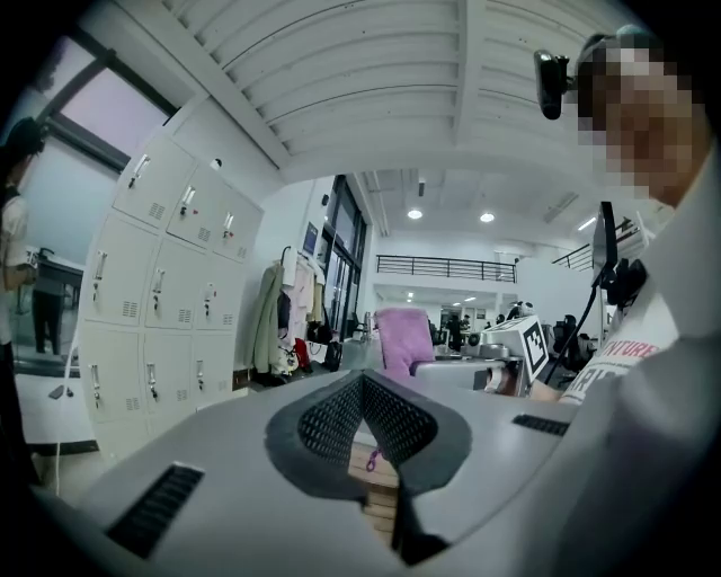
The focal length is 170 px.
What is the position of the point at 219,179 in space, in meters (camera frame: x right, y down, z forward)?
(-0.854, -0.657, 0.740)

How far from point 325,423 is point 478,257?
7250 mm

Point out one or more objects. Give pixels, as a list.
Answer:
- lockers (158, 293)

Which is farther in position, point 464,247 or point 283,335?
point 464,247

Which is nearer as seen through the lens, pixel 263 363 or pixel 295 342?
pixel 263 363

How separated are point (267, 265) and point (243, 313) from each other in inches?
24.75

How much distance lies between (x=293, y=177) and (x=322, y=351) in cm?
255.0

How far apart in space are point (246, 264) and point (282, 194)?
1395mm

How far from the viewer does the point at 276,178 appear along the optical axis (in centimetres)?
179.1

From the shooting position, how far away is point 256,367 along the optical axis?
1.383 metres

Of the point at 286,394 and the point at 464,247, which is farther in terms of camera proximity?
the point at 464,247

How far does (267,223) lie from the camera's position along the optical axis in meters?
1.788

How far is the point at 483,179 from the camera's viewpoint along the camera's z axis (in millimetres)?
3743

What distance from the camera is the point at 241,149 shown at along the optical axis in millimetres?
1216

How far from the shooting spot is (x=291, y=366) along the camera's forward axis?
187.1 centimetres

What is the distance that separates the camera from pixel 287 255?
6.064 ft

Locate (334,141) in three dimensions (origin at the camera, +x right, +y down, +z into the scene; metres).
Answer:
(-0.297, -1.624, 1.516)

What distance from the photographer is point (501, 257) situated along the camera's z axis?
5.426m
